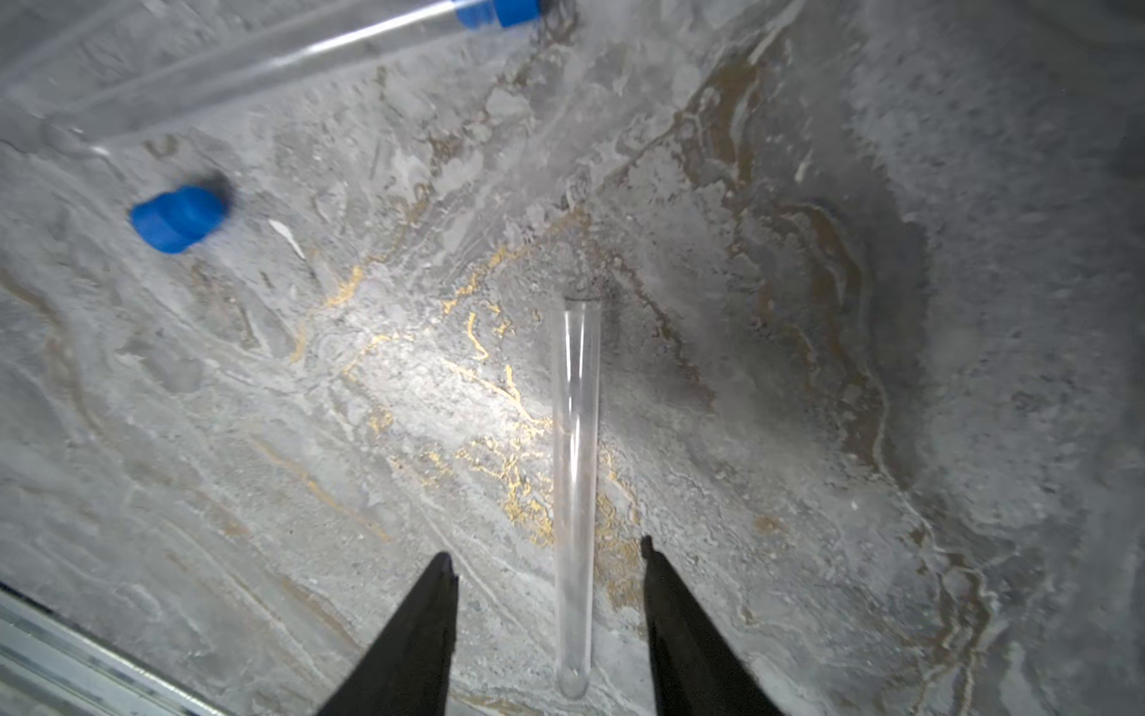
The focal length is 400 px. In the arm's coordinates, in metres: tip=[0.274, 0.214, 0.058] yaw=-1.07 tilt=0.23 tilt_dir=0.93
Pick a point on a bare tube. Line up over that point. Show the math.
Bare tube: at (578, 314)
Where the gripper would land: (571, 465)
Offset right in the image ≈ 0.001 m
Offset up in the image ≈ 0.051 m
Image right, in the arm's axes = (cos(yaw), sin(yaw)) = (cos(-1.07), sin(-1.07)) = (0.480, -0.877)
Image up, in the arm's axes = (-sin(yaw), cos(yaw)) = (0.877, 0.480)
Move = offset right × image right + offset up × image up = 0.001 × (0.480, -0.877) + 0.051 × (0.877, 0.480) = (0.045, 0.024) m
New position = tip + move = (0.274, 0.214) + (0.045, 0.024) = (0.319, 0.238) m
Distance to move = √(0.045² + 0.024²) = 0.051 m
Lined up already (within 0.02 m)? 0.051 ≥ 0.02, so no
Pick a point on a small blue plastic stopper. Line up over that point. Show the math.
Small blue plastic stopper: at (173, 219)
Where the gripper would land: (571, 465)
Offset right in the image ≈ -0.119 m
Offset up in the image ≈ 0.078 m
Image right, in the arm's axes = (cos(yaw), sin(yaw)) = (cos(-1.07), sin(-1.07)) = (0.480, -0.877)
Image up, in the arm's axes = (-sin(yaw), cos(yaw)) = (0.877, 0.480)
Move = offset right × image right + offset up × image up = -0.119 × (0.480, -0.877) + 0.078 × (0.877, 0.480) = (0.011, 0.142) m
New position = tip + move = (0.274, 0.214) + (0.011, 0.142) = (0.285, 0.356) m
Distance to move = √(0.011² + 0.142²) = 0.142 m
Lined up already (within 0.02 m)? 0.142 ≥ 0.02, so no
